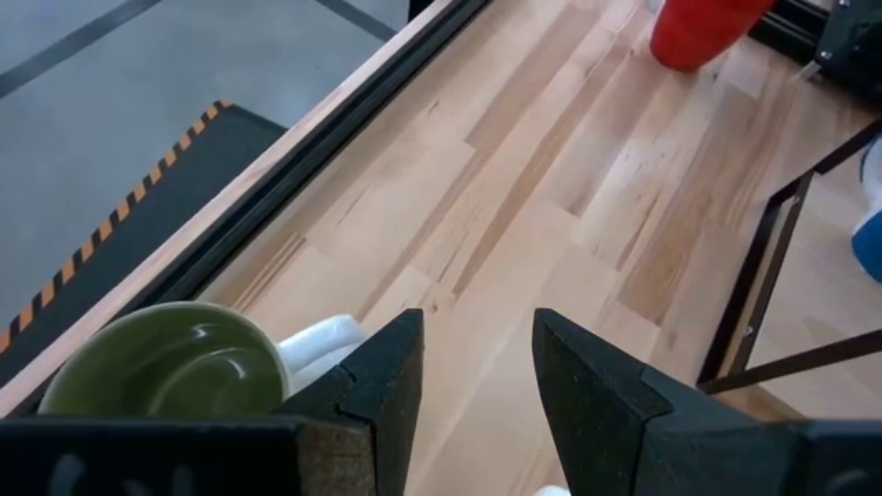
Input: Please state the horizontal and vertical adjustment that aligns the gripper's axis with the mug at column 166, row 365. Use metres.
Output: 0.163 m to the left; 0.086 m down.
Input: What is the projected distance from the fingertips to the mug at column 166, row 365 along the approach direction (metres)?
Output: Approx. 0.110 m.
